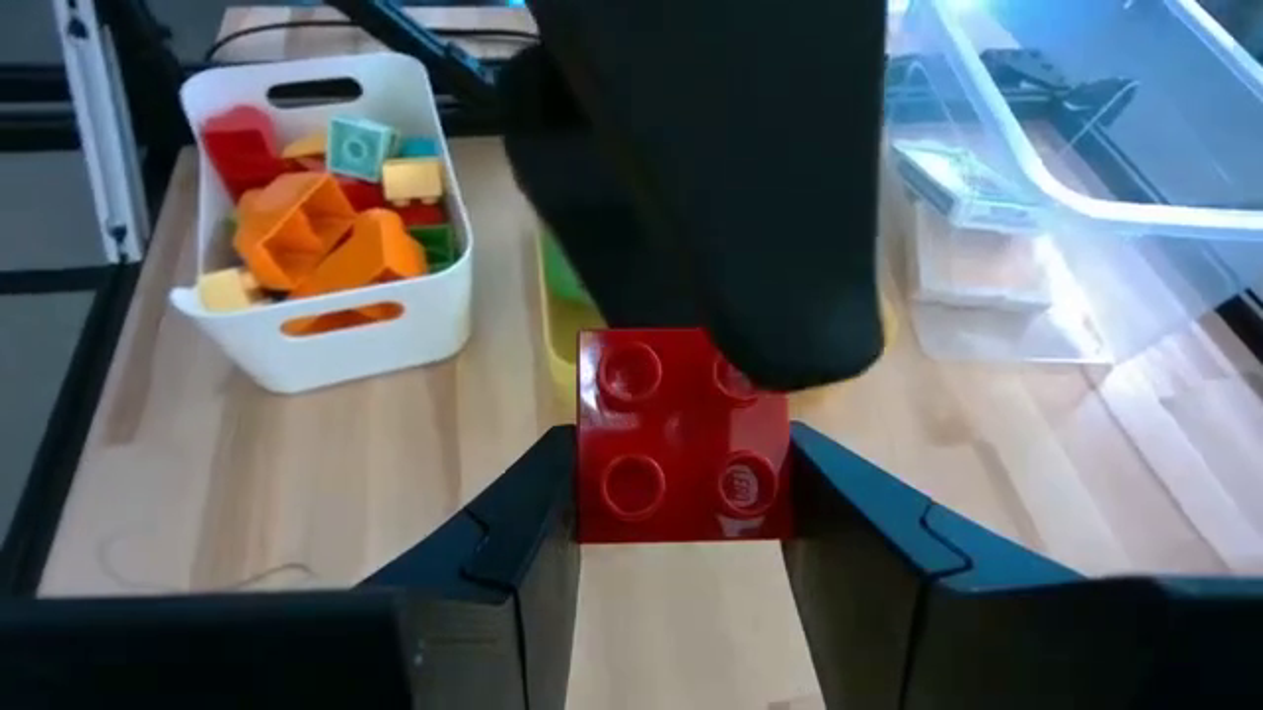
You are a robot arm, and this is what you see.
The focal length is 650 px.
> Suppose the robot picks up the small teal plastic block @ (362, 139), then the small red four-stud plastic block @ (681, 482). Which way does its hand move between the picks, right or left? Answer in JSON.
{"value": "right"}
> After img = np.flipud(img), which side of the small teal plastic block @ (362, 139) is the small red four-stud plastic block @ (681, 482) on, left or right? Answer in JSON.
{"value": "right"}
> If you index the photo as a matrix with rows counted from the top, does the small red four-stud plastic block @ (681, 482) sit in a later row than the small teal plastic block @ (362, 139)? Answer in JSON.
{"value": "yes"}
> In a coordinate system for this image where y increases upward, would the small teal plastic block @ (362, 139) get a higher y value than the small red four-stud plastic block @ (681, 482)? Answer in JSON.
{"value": "yes"}
